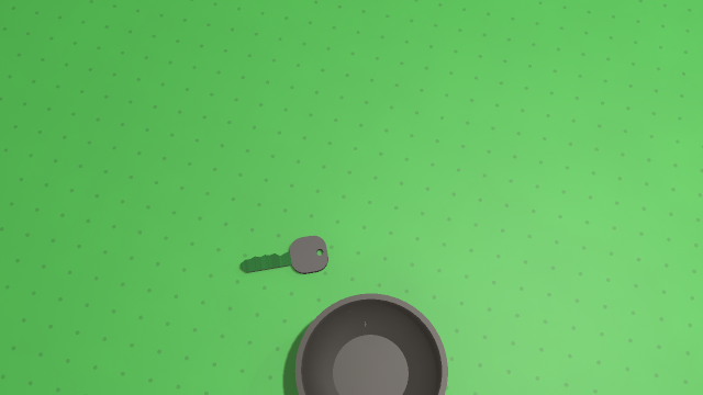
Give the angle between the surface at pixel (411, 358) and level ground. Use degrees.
30
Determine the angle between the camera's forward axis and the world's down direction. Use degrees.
19
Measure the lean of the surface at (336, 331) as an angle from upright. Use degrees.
51
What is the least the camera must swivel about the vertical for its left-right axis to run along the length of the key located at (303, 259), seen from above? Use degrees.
10
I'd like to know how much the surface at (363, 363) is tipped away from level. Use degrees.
0
